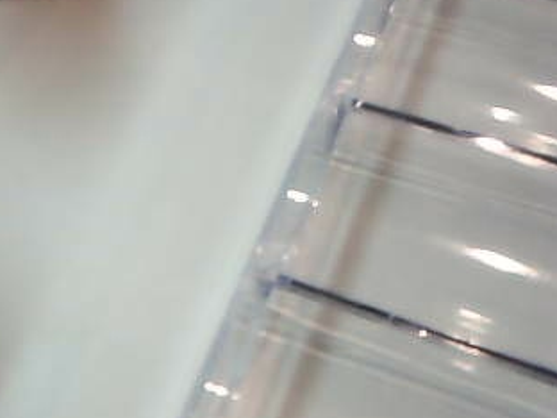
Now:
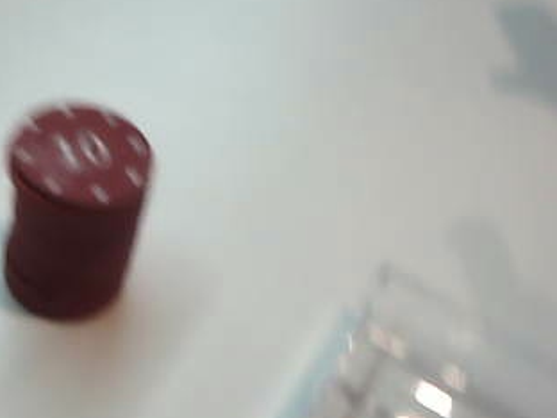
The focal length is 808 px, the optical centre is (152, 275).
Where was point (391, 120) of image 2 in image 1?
out of view
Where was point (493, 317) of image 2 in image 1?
out of view
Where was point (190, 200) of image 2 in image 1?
out of view
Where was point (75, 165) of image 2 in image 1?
out of view
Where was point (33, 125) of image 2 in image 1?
out of view
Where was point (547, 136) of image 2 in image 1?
out of view
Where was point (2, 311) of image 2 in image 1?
out of view
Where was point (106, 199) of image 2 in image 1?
out of view
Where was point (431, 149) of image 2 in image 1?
out of view
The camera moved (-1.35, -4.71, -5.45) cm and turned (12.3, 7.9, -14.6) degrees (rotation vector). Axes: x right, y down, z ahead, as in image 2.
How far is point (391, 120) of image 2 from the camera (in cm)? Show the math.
Match in image 1: out of view, so can't triangulate
Depth by eye ≈ 35.0 cm
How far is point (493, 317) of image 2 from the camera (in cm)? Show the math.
Match in image 1: out of view, so can't triangulate
Depth by eye ≈ 29.1 cm
